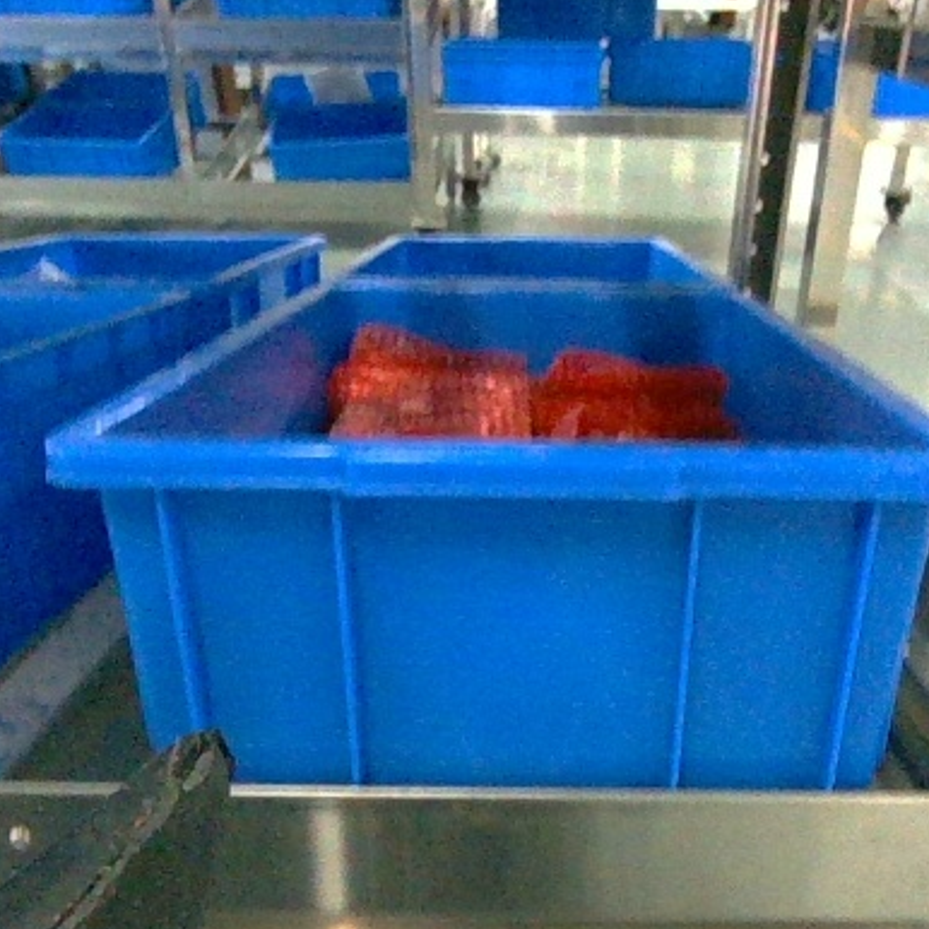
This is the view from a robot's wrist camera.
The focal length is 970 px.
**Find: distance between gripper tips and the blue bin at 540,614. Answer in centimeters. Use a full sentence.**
The Euclidean distance from the gripper fingertips to the blue bin at 540,614 is 28 cm.

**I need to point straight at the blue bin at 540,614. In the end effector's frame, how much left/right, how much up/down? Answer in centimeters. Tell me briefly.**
You'd move 1 cm to the left and 14 cm down.

